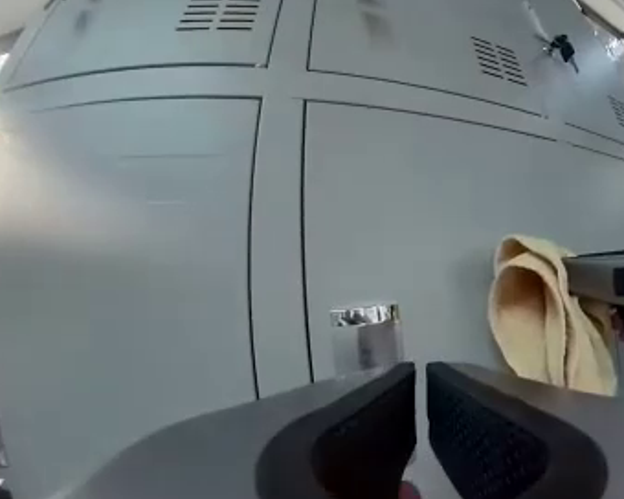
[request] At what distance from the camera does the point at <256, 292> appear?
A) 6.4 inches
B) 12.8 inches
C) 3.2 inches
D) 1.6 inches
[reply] A)
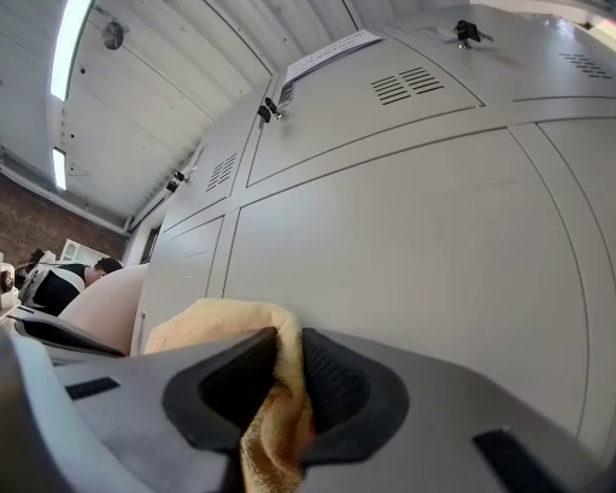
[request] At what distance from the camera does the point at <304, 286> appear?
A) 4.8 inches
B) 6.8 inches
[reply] A)
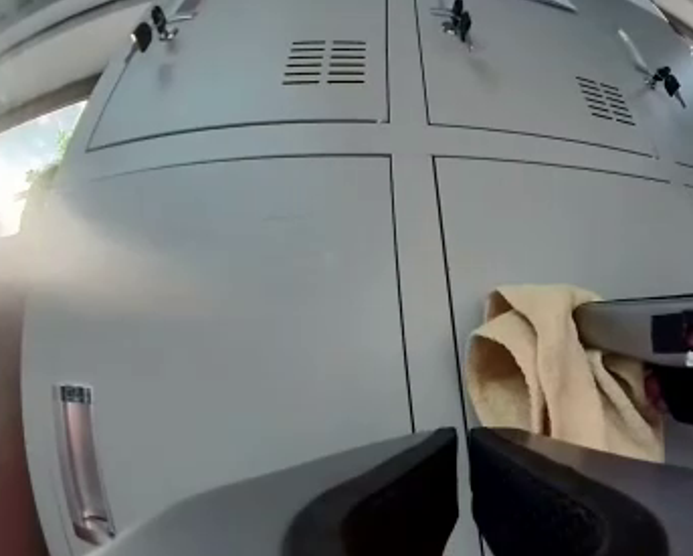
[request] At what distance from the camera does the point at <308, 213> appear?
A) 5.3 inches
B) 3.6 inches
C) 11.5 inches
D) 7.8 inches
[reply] D)
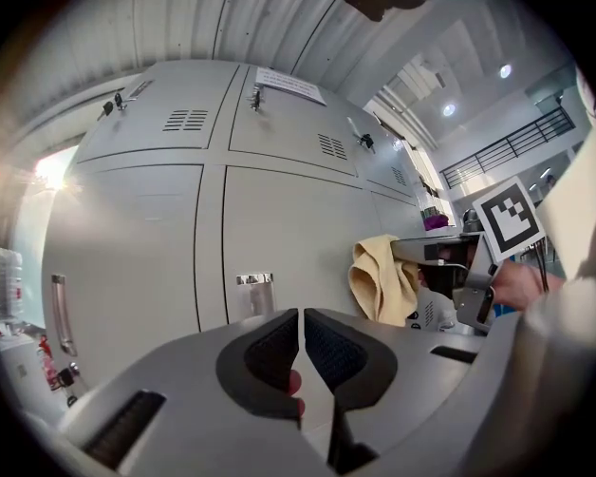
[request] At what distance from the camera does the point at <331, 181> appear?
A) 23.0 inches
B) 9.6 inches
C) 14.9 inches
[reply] B)
